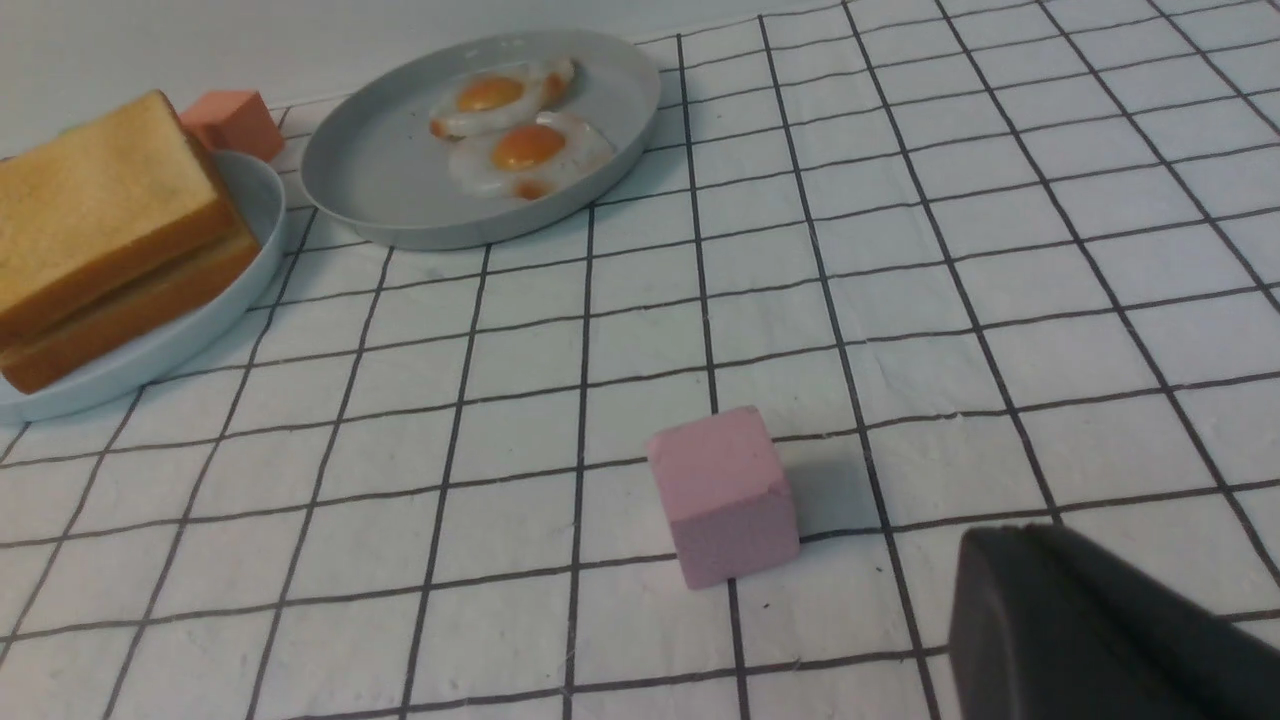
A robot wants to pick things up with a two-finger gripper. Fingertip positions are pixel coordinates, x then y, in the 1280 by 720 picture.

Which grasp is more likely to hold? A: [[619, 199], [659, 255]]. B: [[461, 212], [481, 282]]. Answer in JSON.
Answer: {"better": "B", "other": "finger_hits_object"}

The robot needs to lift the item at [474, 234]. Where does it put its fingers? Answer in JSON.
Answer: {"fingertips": [[542, 191], [573, 252]]}

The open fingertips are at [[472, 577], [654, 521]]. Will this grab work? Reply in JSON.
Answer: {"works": false, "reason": "finger_hits_object"}

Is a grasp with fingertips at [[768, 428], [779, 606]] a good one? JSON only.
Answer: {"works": true}

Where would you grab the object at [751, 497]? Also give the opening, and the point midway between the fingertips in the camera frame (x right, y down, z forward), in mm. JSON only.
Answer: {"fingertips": [[635, 544], [818, 490]], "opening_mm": 57, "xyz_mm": [20, 42, 272]}

